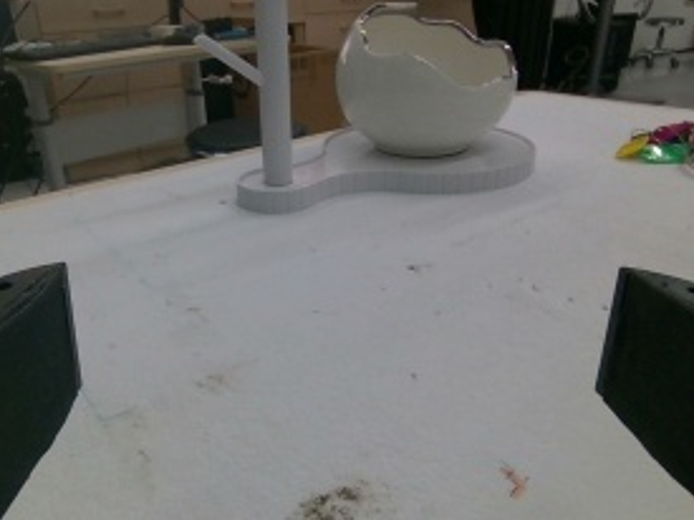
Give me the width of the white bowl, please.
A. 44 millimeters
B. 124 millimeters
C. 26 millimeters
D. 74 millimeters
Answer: B
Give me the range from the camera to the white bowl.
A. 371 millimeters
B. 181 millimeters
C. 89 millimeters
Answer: A
